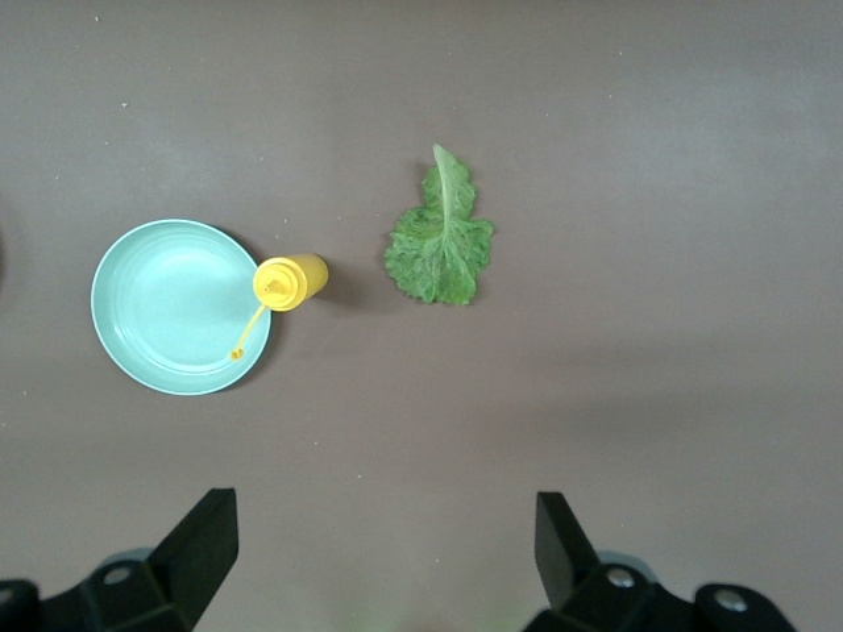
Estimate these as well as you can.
In the tool frame, the up-or-down offset from the tool line to the green lettuce leaf is 0.081 m up.
To grasp the green lettuce leaf, the jaws have to slide right.
The green lettuce leaf appears at a camera distance of 0.572 m.
